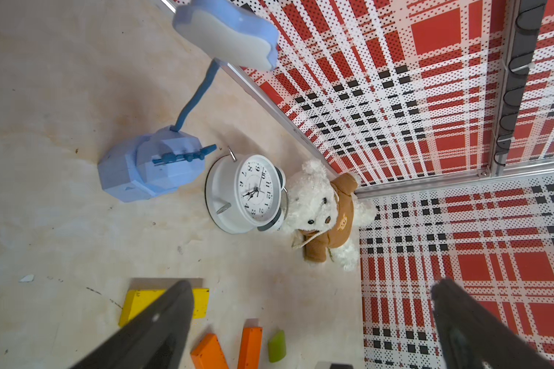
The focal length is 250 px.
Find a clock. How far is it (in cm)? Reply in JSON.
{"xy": [246, 191], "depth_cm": 35.8}
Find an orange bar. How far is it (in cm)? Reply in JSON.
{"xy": [250, 345], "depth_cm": 35.1}
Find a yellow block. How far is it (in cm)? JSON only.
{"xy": [140, 298], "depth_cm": 24.3}
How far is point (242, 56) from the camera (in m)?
0.117
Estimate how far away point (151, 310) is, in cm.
7.6
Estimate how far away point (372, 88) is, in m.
0.537
